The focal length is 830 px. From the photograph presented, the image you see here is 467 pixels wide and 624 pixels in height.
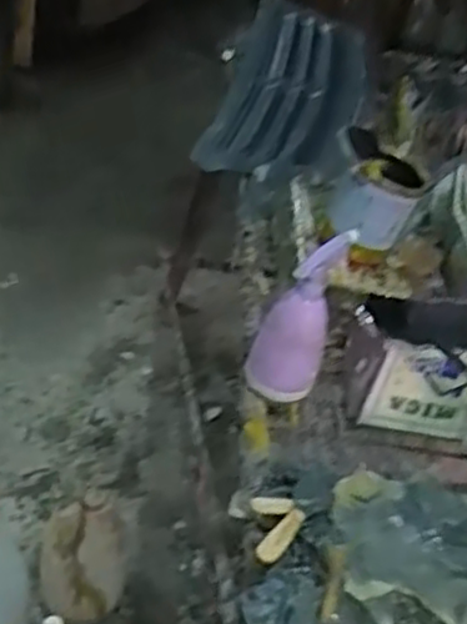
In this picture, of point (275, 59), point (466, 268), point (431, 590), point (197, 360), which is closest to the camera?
point (431, 590)

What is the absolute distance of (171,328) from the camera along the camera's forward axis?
2.046m

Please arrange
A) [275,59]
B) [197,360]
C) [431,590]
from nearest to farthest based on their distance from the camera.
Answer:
[431,590] → [275,59] → [197,360]

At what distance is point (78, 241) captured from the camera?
89.13 inches

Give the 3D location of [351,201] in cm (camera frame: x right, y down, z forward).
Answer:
(14.5, -13.6, 102.1)

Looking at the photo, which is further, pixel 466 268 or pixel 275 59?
pixel 275 59

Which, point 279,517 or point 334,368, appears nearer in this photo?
point 279,517

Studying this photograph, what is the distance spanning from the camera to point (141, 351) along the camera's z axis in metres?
2.078

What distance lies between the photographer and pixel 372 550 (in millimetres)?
823

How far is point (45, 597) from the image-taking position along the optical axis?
1.421 metres

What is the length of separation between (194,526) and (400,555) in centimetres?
89.2

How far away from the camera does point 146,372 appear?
2020mm

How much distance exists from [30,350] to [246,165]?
2.895 ft

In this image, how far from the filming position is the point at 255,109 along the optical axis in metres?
1.529

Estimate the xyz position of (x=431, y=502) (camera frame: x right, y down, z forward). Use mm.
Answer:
(198, 191, 847)

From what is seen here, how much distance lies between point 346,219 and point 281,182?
351mm

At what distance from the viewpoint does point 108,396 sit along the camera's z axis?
6.217 ft

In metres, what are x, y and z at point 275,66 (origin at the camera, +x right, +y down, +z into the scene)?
(0.087, -0.511, 1.709)

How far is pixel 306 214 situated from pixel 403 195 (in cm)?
18.2

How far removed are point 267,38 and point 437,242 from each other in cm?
67.2

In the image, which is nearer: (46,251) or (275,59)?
(275,59)

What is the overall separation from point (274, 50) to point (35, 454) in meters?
0.993

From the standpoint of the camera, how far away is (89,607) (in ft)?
4.757
